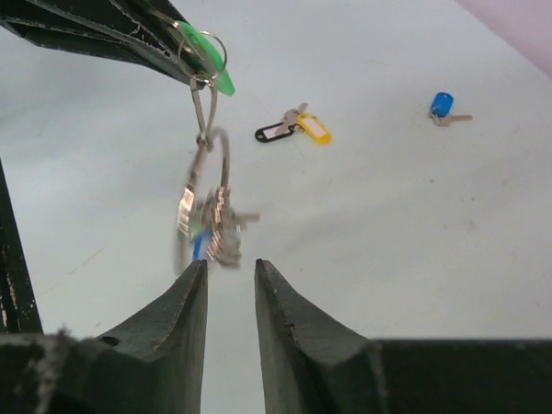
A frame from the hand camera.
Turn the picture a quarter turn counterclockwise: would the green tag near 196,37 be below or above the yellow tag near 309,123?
Below.

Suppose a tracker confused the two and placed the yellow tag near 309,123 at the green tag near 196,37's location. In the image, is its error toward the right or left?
Left.

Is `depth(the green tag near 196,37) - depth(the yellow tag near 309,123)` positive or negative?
Negative.

